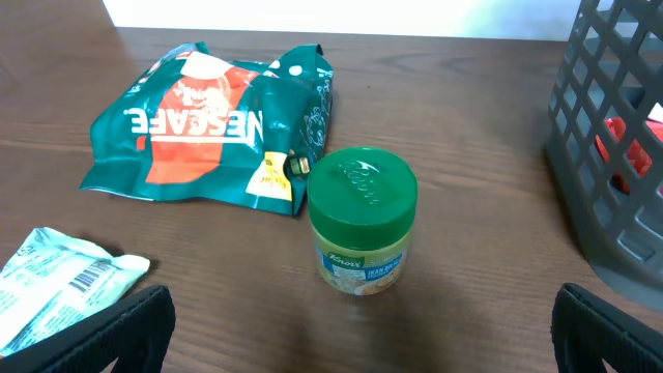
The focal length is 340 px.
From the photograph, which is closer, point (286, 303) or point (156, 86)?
point (286, 303)

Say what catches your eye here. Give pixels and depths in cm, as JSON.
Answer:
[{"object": "green-lidded jar", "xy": [363, 224], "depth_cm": 17.9}]

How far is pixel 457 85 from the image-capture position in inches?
17.15

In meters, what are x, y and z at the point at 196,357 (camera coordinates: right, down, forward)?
(-0.087, 0.108, 0.211)

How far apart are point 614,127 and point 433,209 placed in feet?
0.44

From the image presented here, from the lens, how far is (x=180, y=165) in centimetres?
29.6

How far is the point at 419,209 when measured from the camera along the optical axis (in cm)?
29.2

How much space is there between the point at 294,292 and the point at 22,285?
17.0 centimetres

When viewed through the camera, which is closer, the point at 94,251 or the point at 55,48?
the point at 94,251

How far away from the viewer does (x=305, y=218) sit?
289 mm

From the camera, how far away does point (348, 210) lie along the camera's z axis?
18.5cm

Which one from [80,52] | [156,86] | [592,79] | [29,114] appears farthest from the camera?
[80,52]

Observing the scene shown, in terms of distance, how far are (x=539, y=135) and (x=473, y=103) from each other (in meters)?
0.08

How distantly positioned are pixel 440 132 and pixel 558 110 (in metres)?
0.11

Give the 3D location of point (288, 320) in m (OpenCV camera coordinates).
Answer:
(-0.031, 0.090, 0.227)

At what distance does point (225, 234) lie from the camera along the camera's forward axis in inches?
10.99

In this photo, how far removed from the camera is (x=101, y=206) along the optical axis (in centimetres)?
30.6

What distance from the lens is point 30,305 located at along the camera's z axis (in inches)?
7.94
